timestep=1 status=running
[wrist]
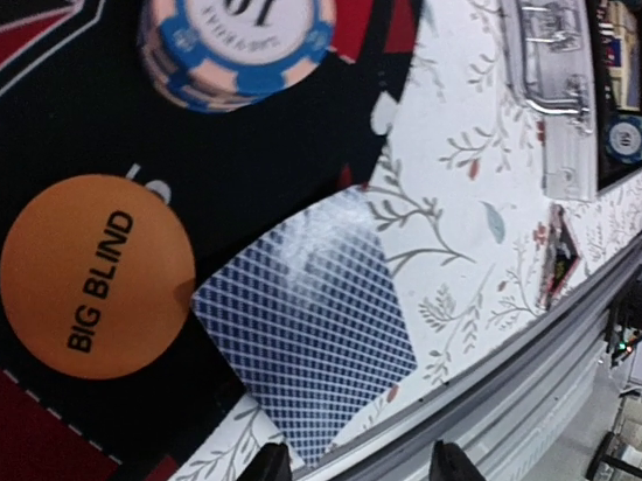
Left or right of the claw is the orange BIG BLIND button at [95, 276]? left
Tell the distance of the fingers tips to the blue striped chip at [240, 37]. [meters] about 0.101 metres
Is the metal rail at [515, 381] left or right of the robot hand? right
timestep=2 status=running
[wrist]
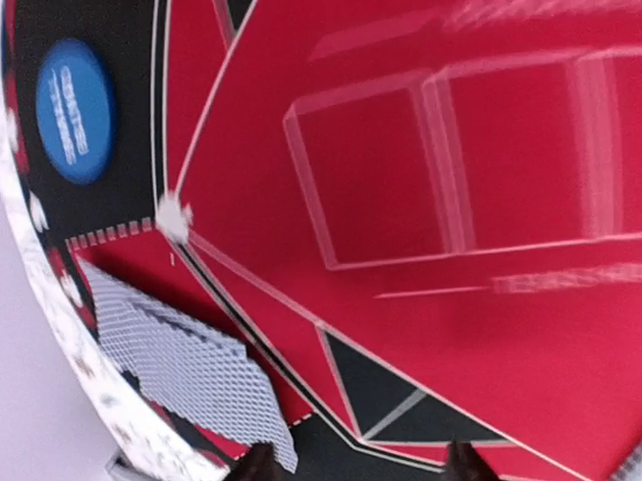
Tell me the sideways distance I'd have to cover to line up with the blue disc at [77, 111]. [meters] left 0.100 metres
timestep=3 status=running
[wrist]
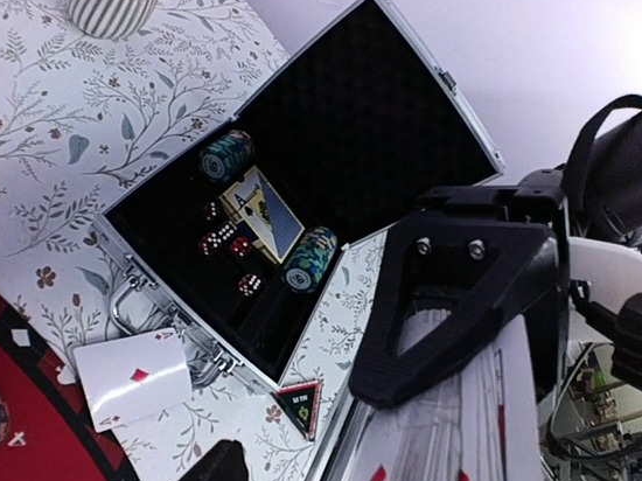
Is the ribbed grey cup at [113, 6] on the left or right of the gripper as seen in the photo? left
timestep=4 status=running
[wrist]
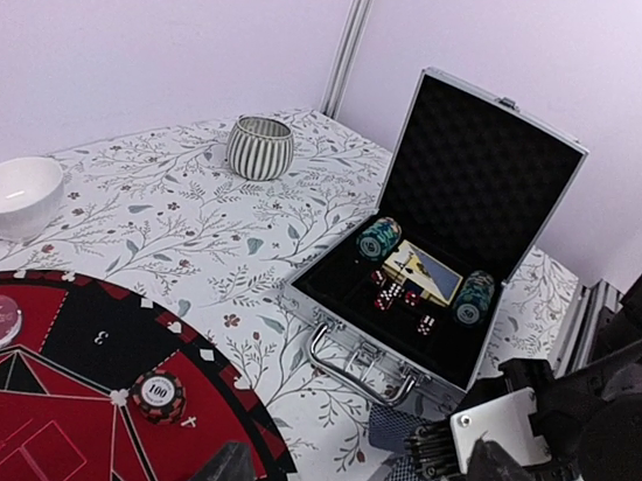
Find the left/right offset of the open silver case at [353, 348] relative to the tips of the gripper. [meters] left 0.008 metres
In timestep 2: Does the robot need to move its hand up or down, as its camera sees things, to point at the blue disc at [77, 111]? up
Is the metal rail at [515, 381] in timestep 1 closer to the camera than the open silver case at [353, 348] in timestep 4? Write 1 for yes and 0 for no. 1
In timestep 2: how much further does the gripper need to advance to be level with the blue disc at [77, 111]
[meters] about 0.058 metres
